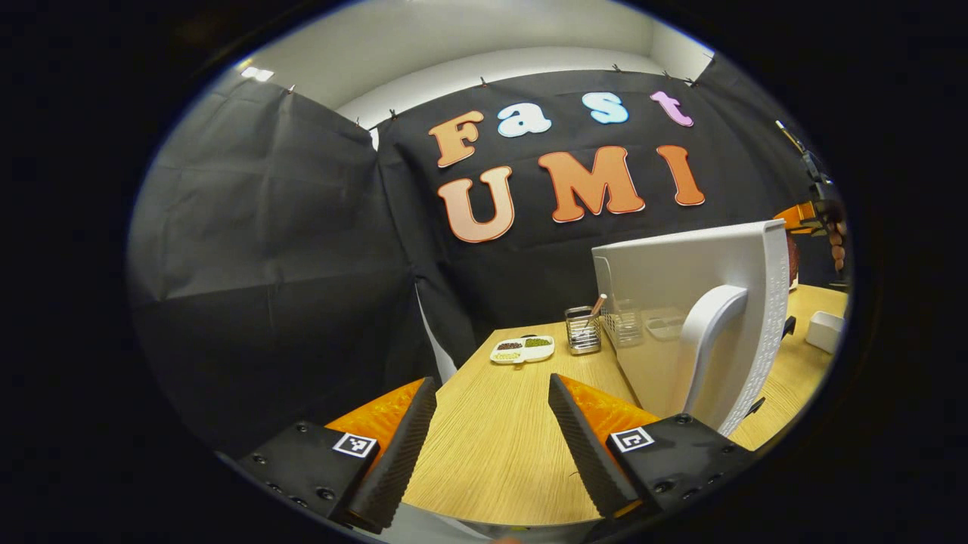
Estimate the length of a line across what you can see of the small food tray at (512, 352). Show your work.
Physical size ≈ 16.5 cm
Edge pixels: (490, 354), (555, 346)
Size in the image = √((555 − 490)² + (354 − 346)²) = 65 px
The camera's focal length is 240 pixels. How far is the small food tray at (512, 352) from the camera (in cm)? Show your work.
Distance from the camera = focal length × physical size / size in the image = 240 × 16.5 / 65 = 60.9 cm
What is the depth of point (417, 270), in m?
1.028
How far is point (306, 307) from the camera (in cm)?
51.4
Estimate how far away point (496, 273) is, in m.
0.948
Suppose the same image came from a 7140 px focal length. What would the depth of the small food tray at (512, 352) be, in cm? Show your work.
Distance from the camera = focal length × physical size / size in the image = 7140 × 16.5 / 65 = 1812.5 cm
